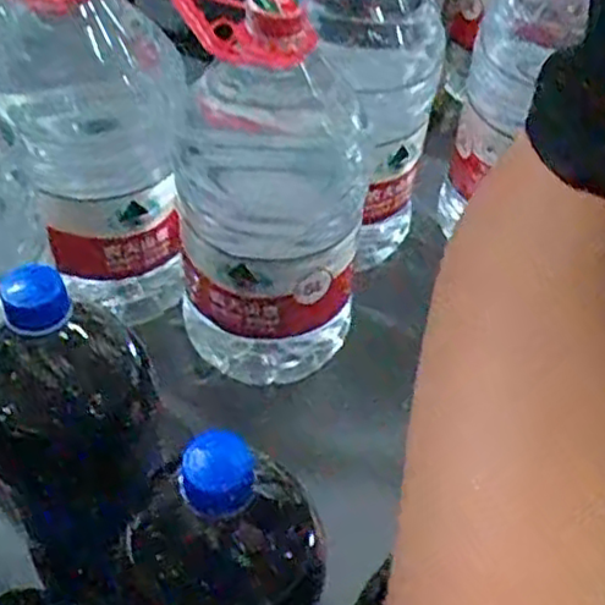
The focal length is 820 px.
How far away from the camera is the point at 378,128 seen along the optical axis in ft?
2.300

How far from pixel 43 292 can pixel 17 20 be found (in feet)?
0.873

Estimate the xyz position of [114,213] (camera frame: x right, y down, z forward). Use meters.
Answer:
(-0.156, -0.074, 0.678)

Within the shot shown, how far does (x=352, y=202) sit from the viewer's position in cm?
64.1

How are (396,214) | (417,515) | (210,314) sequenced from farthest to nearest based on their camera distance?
1. (396,214)
2. (210,314)
3. (417,515)

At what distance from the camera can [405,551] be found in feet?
0.707

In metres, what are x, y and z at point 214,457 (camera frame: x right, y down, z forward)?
(-0.037, 0.066, 0.346)

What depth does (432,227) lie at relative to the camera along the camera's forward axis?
0.903 meters

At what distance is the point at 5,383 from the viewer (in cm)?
45.4

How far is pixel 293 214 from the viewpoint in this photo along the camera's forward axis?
0.684 m

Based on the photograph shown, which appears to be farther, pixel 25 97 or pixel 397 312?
pixel 397 312

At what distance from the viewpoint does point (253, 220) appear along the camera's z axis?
72.5 centimetres

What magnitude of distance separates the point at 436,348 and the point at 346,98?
432 mm

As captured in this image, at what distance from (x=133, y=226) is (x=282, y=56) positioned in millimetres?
221

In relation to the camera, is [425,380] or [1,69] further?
[1,69]

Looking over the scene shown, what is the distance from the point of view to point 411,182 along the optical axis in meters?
0.794

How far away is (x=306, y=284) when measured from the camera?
0.653m

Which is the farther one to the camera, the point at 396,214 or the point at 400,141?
the point at 396,214

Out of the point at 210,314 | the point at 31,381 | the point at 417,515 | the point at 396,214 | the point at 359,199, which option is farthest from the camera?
the point at 396,214

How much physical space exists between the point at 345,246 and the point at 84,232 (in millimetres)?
218

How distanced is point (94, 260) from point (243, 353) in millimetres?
162

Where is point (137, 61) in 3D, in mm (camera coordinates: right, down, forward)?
(-151, -220, 745)

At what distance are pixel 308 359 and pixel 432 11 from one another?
323 millimetres
